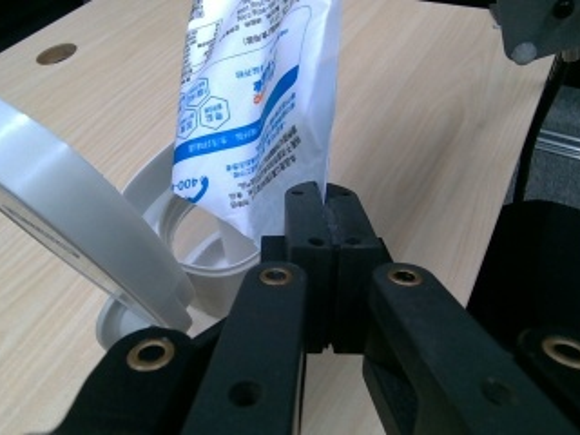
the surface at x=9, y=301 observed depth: 26.0 centimetres
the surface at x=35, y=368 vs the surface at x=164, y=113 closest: The surface at x=35, y=368
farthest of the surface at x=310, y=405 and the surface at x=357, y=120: The surface at x=357, y=120
